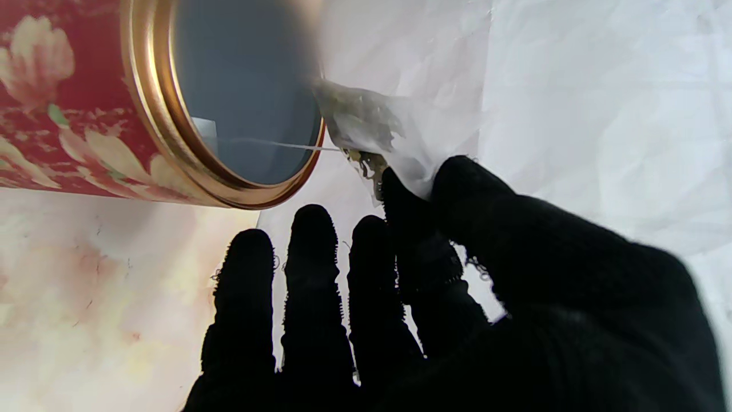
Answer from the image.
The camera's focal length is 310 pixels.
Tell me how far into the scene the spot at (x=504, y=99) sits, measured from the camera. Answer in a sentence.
The camera is 32.7 centimeters from the spot at (x=504, y=99).
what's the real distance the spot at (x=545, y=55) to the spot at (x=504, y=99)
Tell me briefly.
Around 6.5 centimeters.
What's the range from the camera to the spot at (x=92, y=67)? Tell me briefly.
Roughly 8.2 centimeters from the viewpoint.
